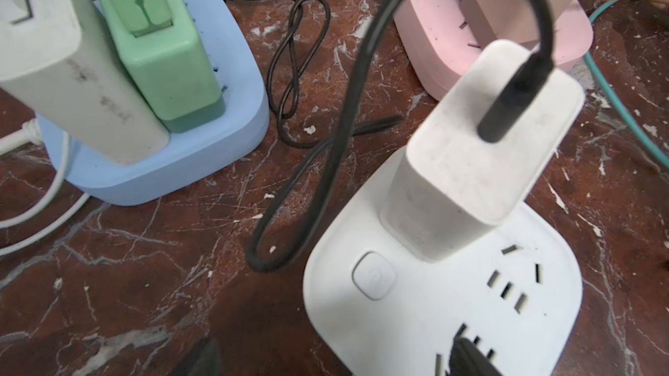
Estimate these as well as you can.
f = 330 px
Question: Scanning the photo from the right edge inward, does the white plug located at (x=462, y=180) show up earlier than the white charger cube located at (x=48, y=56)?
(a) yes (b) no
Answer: a

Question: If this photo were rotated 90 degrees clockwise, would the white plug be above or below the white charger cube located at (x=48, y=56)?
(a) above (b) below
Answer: b

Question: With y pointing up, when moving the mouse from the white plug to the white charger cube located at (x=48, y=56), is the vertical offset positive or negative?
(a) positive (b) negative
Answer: a

